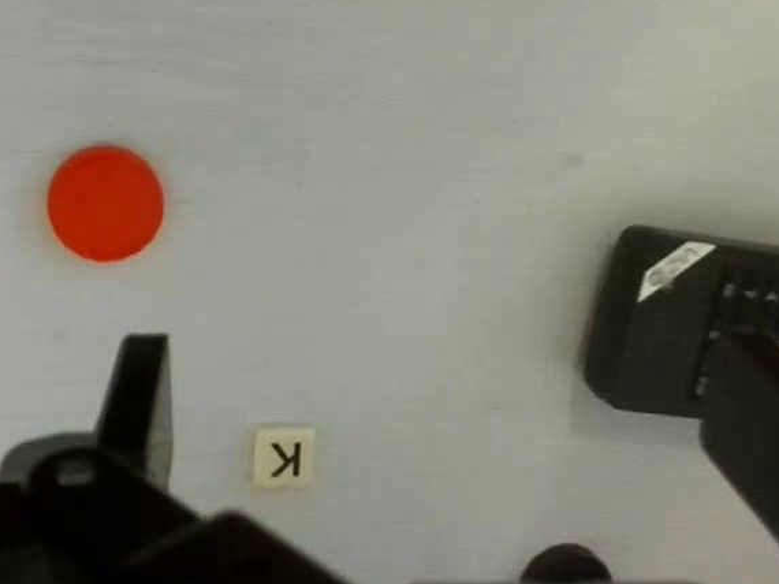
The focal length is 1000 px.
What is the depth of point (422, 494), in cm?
32.4
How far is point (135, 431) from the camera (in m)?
0.128
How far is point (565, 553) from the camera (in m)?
0.336
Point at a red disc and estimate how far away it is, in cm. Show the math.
Location: (107, 197)
Edges: (47, 203), (163, 203)
Size in pixels = 163 - 47 = 116 px
True size: about 3.2 cm
Depth = focal length * true size / size in pixels = 1000 * 3.2 / 116 = 27.6 cm
